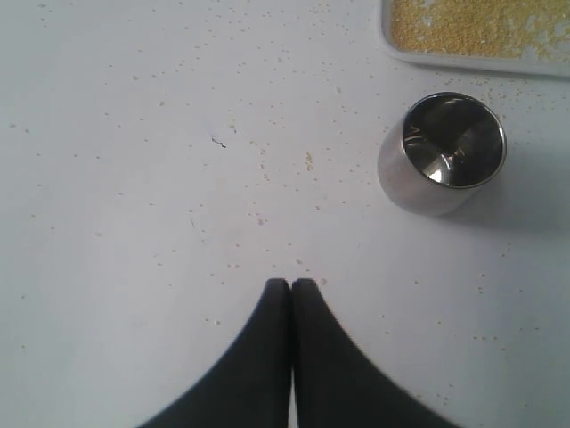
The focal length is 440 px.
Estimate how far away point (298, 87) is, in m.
0.368
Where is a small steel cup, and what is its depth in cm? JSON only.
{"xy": [443, 151], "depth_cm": 33.6}
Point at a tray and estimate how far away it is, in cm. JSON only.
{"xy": [517, 66], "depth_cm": 37.0}
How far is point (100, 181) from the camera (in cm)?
33.7
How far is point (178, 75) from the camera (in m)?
0.368
